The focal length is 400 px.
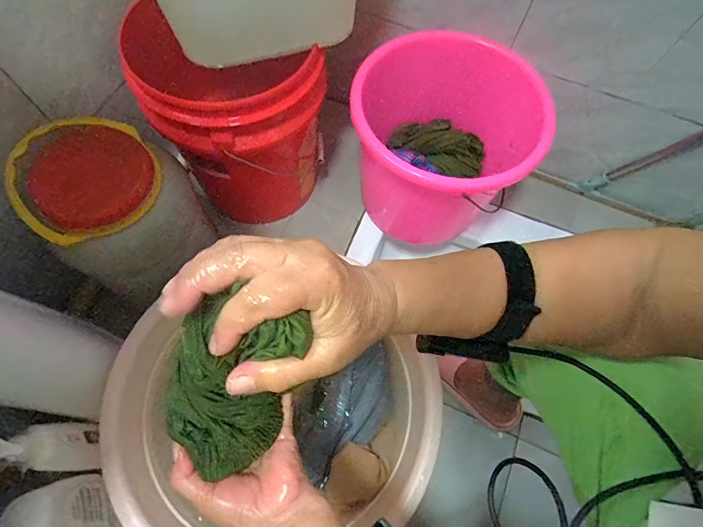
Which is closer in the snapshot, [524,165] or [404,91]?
[524,165]

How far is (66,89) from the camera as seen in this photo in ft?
2.032

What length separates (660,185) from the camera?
0.867m

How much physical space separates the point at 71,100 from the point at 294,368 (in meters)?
0.649

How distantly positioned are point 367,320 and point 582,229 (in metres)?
0.969

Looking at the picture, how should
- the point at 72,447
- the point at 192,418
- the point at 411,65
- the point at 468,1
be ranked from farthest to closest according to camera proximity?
1. the point at 411,65
2. the point at 468,1
3. the point at 72,447
4. the point at 192,418

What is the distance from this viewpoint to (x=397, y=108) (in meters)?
0.872

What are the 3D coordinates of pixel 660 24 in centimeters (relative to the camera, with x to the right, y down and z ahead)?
(49.4, -38.3, 65.1)

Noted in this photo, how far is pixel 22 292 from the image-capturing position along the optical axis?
0.601 m

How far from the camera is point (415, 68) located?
79.2cm

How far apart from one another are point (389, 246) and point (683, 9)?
67.2cm

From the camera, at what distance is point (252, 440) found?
333 mm

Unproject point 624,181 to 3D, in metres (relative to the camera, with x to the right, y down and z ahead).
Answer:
(0.601, -0.180, 0.896)

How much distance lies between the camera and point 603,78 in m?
0.730

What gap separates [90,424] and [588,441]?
2.337 ft

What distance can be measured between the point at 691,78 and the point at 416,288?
0.746 metres

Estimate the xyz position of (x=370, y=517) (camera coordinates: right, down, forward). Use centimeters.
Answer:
(2.8, 36.3, 58.0)

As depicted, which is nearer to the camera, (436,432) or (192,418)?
(192,418)

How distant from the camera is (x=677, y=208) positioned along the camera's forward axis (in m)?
0.889

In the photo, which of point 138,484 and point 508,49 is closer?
point 138,484

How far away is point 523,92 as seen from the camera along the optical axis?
2.396 feet

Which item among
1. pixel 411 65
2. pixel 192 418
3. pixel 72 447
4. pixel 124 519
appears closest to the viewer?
pixel 192 418

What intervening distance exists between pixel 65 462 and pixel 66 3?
0.649m
